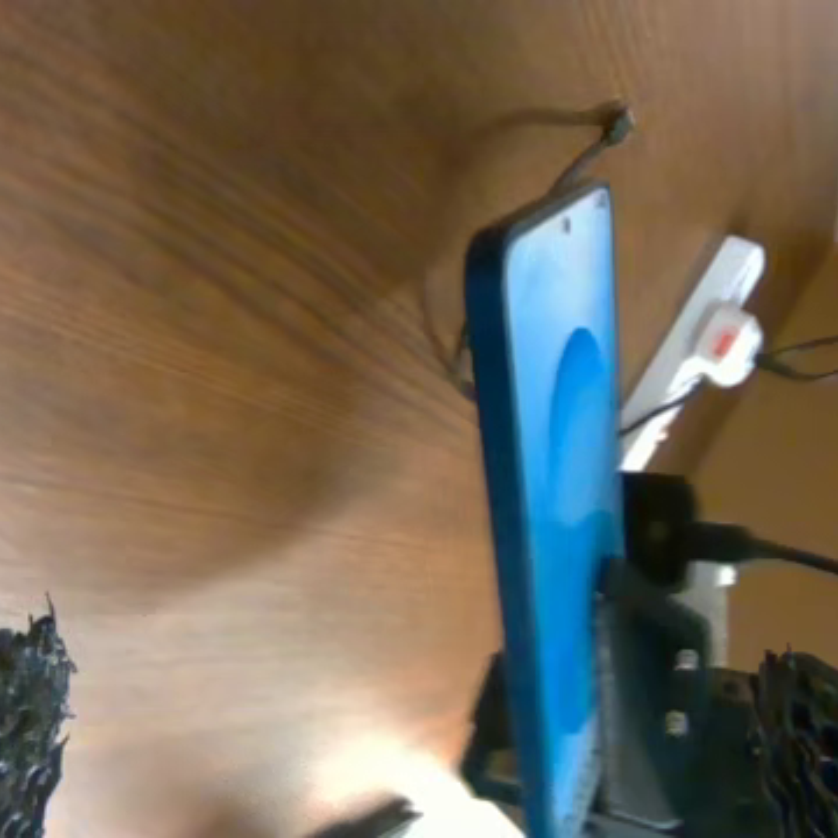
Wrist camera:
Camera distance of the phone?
Maybe 14.2 centimeters.
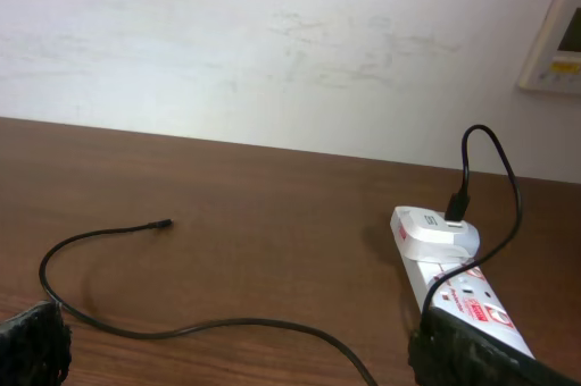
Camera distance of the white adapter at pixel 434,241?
Maybe 33.6 centimeters.
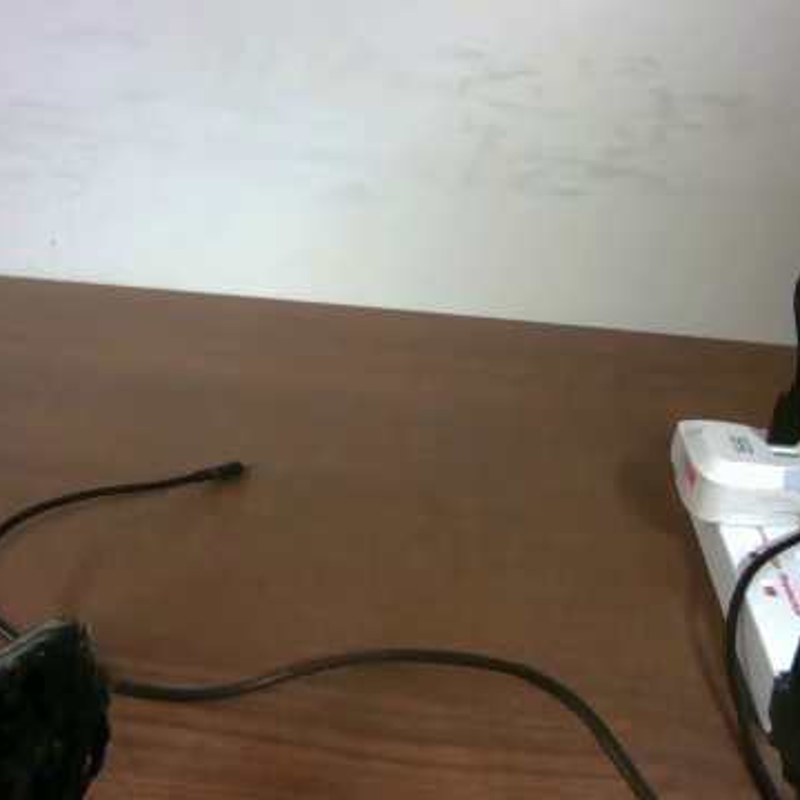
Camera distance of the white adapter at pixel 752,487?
Maybe 34.4 centimeters.
